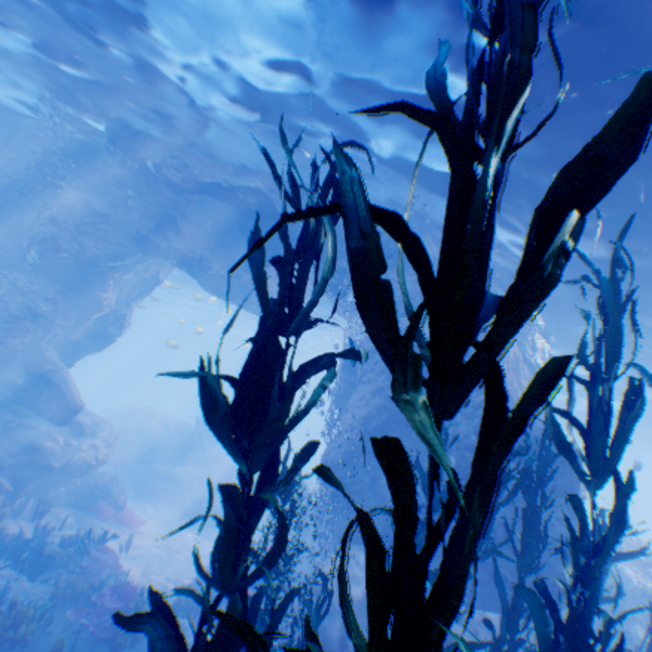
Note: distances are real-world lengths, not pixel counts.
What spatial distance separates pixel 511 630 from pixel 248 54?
11.0 metres

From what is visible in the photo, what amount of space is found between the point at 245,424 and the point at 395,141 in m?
9.69

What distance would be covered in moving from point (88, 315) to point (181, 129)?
8.77 m

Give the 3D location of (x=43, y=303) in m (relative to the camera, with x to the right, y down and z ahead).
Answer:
(-10.05, -0.81, 17.30)

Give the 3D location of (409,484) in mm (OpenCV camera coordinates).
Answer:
(261, 494, 1472)

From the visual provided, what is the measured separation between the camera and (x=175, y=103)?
12.7m

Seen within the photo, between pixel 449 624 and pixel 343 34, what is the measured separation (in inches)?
375

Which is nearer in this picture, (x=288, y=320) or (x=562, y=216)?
(x=562, y=216)

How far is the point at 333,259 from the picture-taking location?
3.11m

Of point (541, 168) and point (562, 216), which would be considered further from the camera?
point (541, 168)

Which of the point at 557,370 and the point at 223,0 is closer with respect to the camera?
the point at 557,370

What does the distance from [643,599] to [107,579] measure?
49.2ft

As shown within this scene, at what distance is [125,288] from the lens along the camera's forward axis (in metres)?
20.3

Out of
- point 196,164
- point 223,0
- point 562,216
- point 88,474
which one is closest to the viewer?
point 562,216

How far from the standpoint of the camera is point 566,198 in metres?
1.67

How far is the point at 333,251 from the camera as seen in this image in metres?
3.10

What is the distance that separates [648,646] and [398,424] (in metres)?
7.01

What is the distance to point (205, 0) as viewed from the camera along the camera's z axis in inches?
352

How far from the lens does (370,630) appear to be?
133 cm

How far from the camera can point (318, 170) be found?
11.0ft

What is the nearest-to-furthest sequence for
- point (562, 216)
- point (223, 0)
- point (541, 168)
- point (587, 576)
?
point (562, 216) < point (587, 576) < point (223, 0) < point (541, 168)

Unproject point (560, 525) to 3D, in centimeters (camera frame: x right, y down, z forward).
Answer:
(523, 442, 1041)

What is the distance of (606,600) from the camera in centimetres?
686
